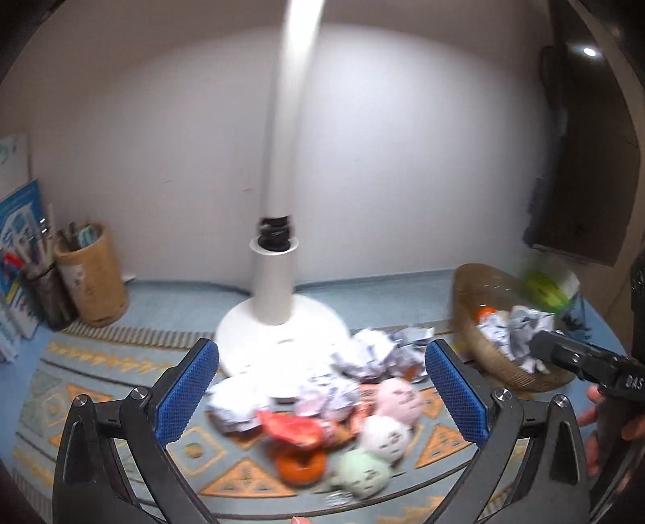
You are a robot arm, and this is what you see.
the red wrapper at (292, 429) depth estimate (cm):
15.3
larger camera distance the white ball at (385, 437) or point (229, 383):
point (229, 383)
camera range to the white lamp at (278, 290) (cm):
24.9
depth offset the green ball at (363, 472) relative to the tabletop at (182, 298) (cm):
-18.2
